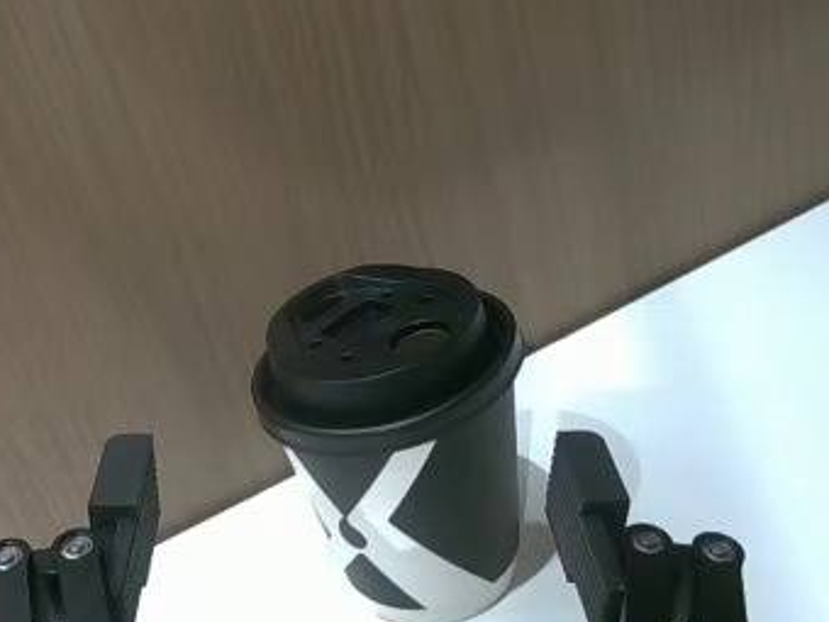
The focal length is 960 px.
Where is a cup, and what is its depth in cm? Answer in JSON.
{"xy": [388, 367], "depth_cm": 28.8}
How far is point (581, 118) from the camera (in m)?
0.445
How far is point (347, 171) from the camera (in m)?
0.403
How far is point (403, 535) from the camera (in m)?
0.307
